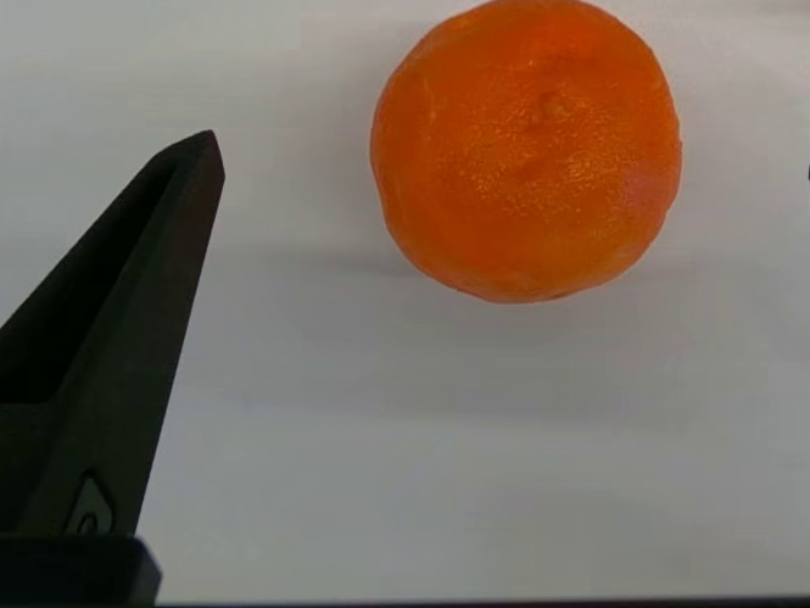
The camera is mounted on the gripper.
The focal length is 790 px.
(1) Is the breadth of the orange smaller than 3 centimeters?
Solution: Nope
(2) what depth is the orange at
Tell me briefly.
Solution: Around 16.4 centimeters.
